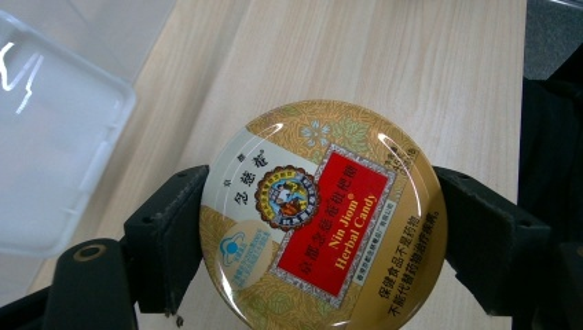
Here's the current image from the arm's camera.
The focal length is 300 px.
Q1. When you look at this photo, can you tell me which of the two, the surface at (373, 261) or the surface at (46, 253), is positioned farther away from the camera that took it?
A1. the surface at (46, 253)

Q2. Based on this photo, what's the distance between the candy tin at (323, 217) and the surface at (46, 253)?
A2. 3.8 inches

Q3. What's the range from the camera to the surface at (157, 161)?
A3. 6.6 inches

